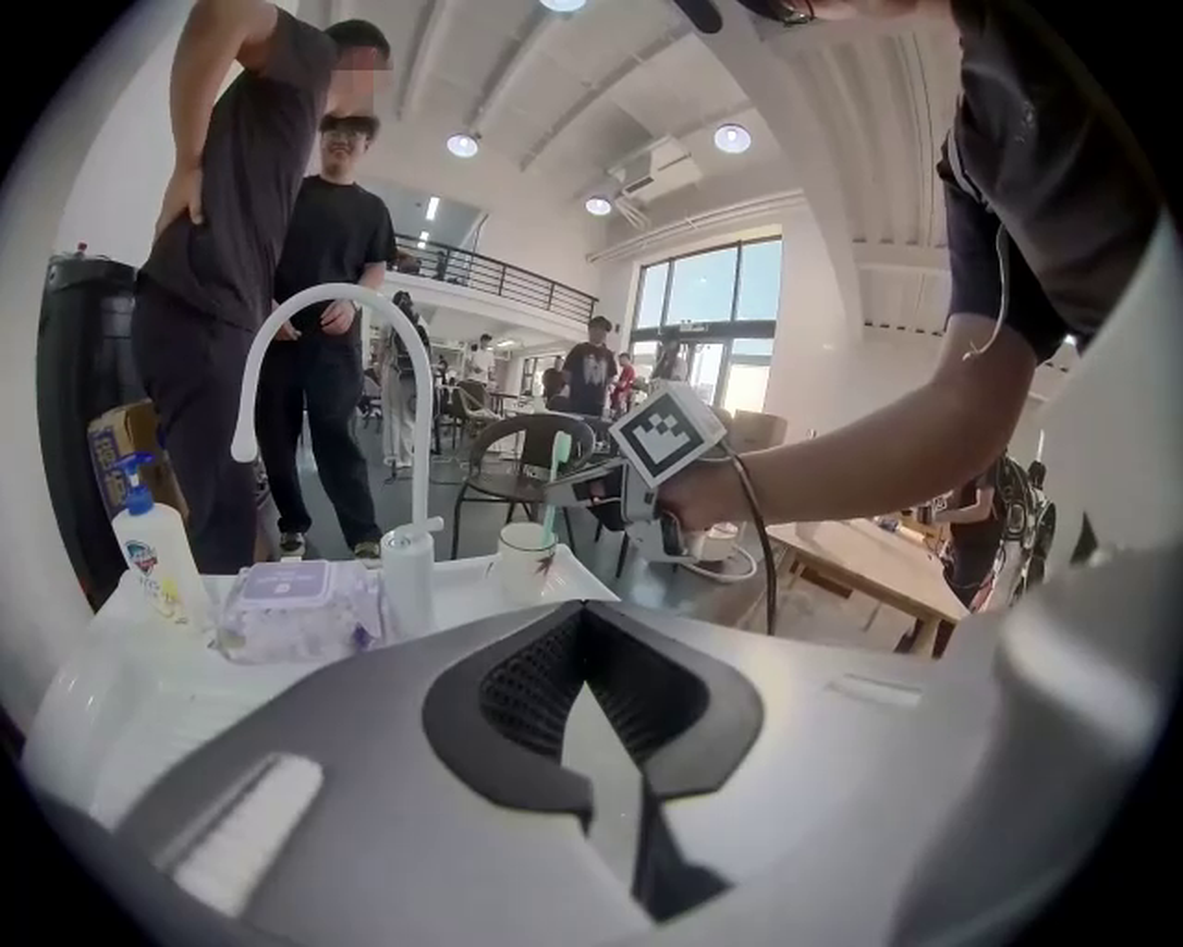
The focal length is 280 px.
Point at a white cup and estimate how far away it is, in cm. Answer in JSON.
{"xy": [527, 561], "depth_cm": 33.1}
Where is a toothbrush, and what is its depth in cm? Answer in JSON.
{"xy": [548, 531], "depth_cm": 36.8}
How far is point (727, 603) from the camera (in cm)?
119.5
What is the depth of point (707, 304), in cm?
469.8
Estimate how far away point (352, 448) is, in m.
0.876
